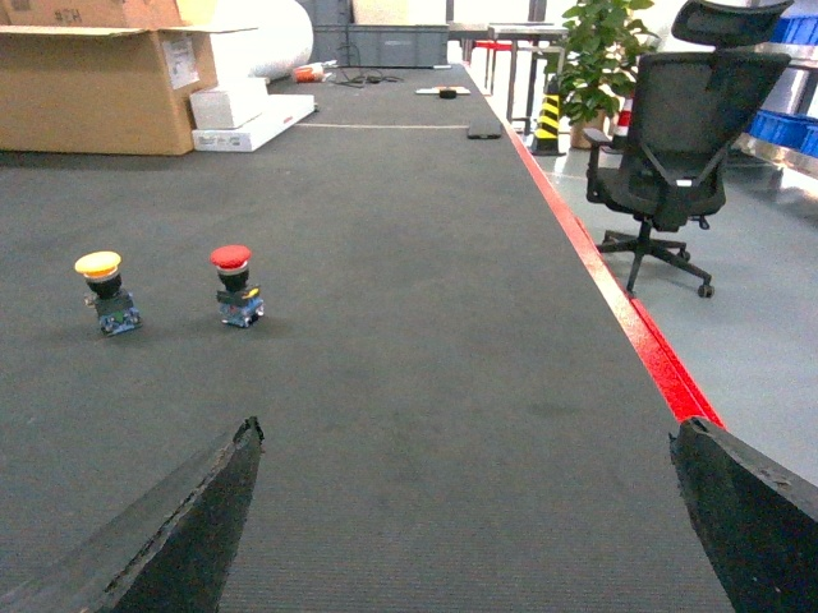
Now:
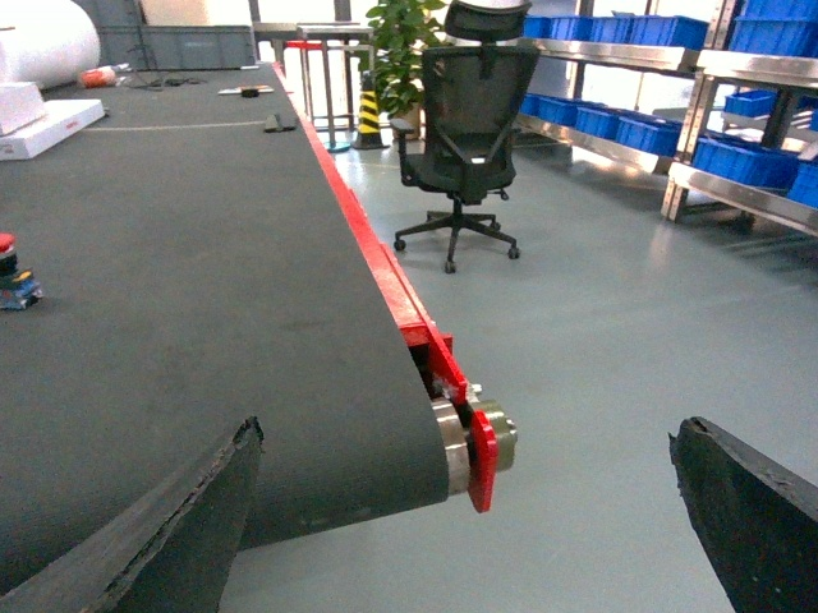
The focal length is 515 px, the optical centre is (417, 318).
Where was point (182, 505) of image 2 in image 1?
on the gripper
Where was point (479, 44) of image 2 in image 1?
[713, 49]
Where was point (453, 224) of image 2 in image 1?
[636, 249]
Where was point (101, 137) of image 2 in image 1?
[311, 132]
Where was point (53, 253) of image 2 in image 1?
[271, 261]
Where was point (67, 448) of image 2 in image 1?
[293, 543]
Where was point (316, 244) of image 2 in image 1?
[548, 288]
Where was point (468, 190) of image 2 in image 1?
[665, 215]
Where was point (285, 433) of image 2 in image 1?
[561, 592]
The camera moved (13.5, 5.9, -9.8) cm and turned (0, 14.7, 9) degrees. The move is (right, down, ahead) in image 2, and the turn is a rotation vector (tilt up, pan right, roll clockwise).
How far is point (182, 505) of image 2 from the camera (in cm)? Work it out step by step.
Match in image 1: it moves with the camera, so can't triangulate
Depth ~ 7.3 cm
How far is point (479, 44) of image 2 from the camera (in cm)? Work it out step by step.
Match in image 1: (713, 49)
Lens distortion: small
Without the rotation = (713, 49) rotated by (0, -14.7, -9) degrees = (518, 45)
Shift in x = 518 - 479 = 39 px
Pixels from centre = 518 - 417 = 101 px
Depth = (focal length * move right - pixels from centre * move ahead) / shift = (515 * 13.5 - 101 * (-9.8)) / 39 = (6952.5 - (-989.8)) / 39 = 7942.3 / 39 = 203.6 cm
